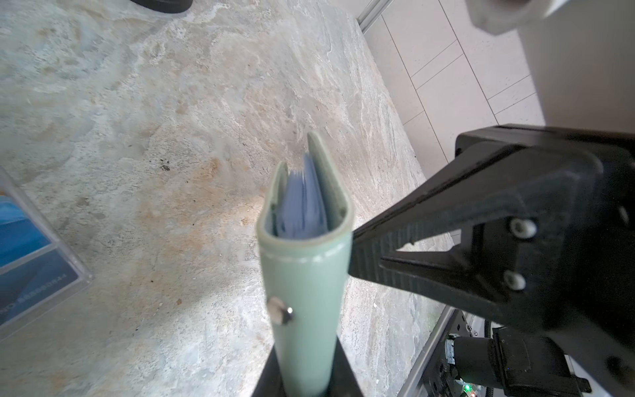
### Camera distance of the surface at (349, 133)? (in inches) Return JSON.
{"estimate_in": 16.5}

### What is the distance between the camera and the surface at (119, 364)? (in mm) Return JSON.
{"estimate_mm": 142}

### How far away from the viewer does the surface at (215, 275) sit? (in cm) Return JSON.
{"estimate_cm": 19.5}

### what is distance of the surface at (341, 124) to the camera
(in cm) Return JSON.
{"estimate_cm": 41.1}

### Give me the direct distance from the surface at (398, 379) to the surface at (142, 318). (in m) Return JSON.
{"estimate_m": 0.315}

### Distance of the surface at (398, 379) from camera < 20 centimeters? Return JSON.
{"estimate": false}

